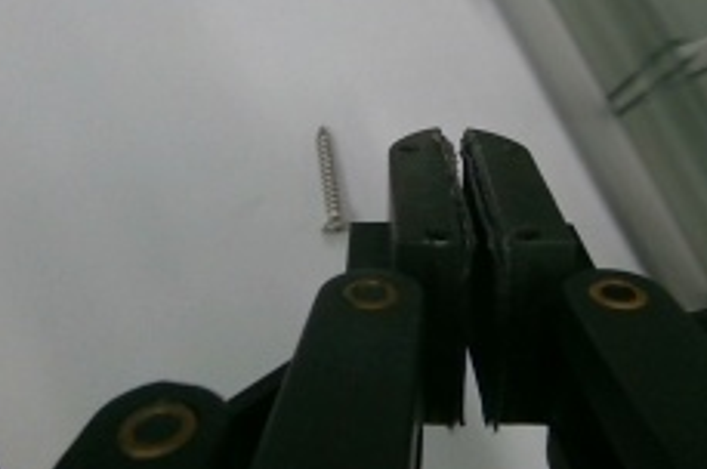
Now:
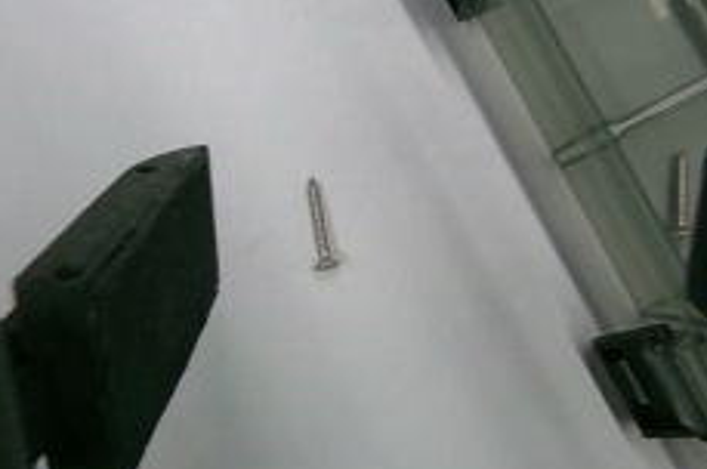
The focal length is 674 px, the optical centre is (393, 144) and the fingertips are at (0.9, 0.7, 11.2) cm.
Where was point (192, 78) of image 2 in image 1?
[194, 18]
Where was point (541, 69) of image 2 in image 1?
out of view
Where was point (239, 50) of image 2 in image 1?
out of view
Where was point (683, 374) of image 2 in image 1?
out of view
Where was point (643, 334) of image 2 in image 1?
out of view
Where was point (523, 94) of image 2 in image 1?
[570, 27]
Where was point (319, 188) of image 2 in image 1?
[330, 138]
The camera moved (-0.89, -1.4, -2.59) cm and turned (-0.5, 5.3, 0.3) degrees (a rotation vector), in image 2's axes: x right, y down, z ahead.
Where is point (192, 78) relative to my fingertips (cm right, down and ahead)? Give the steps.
Match in image 1: (194, 18)
Lens distortion: small
Without the rotation = (194, 18) rotated by (0.5, -5.3, -0.3) degrees = (123, 9)
Shift in x = 123 - 192 = -69 px
Pixels from centre = 123 - 393 = -270 px
Depth = (focal length * move right - pixels from centre * move ahead) / shift = (674 * (-0.89) - (-270) * (-2.59)) / (-69) = (-599.86 - 699.3) / (-69) = -1299.16 / (-69) = 18.8 cm
Right of the camera = (x - centre x) * depth / focal length = (192 - 393) * 18.8 / 674 = -5.6 cm
Down from the camera = (y - centre y) * depth / focal length = (78 - 144) * 18.8 / 674 = -1.8 cm
From the fingertips = (right, down, depth) - fingertips = (-5.6, -1.8, 18.8) - (0.9, 0.7, 11.2) = (-6.5, -2.5, 7.6) cm
Is that point where the fingertips would close? no
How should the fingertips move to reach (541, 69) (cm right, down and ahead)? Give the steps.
Match in image 1: out of view, so can't triangulate
Depth by eye: about 16.1 cm
Right of the camera = (x - centre x) * depth / focal length = (541 - 393) * 16.1 / 674 = 3.5 cm
Down from the camera = (y - centre y) * depth / focal length = (69 - 144) * 16.1 / 674 = -1.8 cm
From the fingertips = (right, down, depth) - fingertips = (3.5, -1.8, 16.1) - (0.9, 0.7, 11.2) = (2.6, -2.5, 4.9) cm
Is that point where the fingertips would close? no
